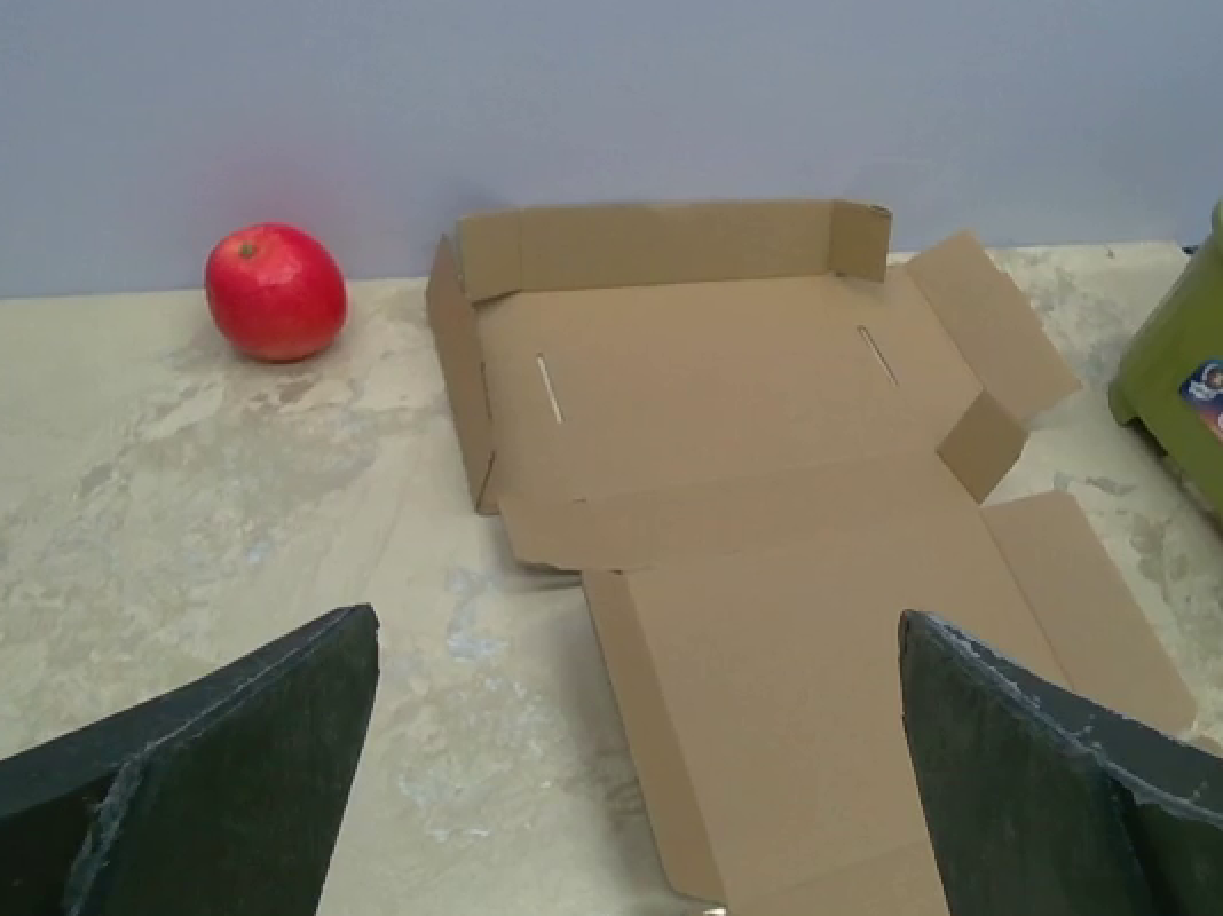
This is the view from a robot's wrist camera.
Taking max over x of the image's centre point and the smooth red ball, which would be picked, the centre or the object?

the centre

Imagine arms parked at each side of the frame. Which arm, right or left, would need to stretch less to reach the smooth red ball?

left

